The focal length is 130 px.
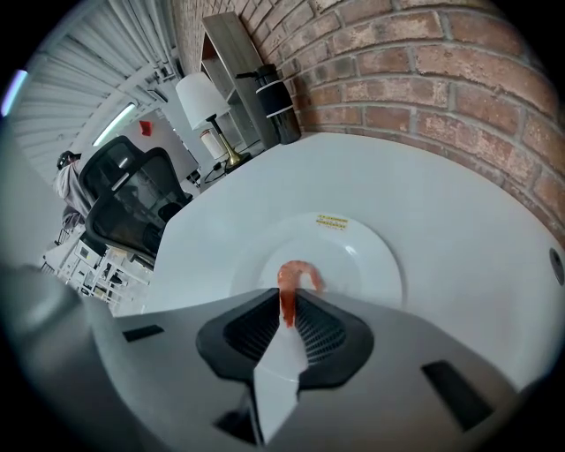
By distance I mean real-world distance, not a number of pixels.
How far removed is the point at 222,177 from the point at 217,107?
0.790 ft

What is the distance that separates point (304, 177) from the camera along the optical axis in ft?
0.76

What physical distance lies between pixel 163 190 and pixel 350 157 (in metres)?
0.83

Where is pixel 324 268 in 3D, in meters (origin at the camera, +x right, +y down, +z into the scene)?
(0.036, 0.040, 0.116)

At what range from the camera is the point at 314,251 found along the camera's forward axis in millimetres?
129

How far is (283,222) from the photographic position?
6.01 inches

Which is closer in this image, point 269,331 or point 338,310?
point 338,310

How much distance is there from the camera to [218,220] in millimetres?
245

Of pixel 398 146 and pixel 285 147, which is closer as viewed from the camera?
pixel 398 146

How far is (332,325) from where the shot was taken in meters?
0.06

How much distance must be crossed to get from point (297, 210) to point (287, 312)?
0.12 m

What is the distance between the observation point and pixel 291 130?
363 mm

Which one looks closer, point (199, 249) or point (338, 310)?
point (338, 310)

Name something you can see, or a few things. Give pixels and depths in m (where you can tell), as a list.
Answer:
- white plate (372, 264): 0.097 m
- small pink shrimp (296, 274)

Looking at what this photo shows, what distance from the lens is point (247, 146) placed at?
65.6 centimetres

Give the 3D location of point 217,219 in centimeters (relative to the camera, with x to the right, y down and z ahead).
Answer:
(-13.4, -1.1, 24.9)

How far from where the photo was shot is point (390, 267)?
0.09m

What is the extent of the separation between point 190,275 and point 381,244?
25.3 centimetres
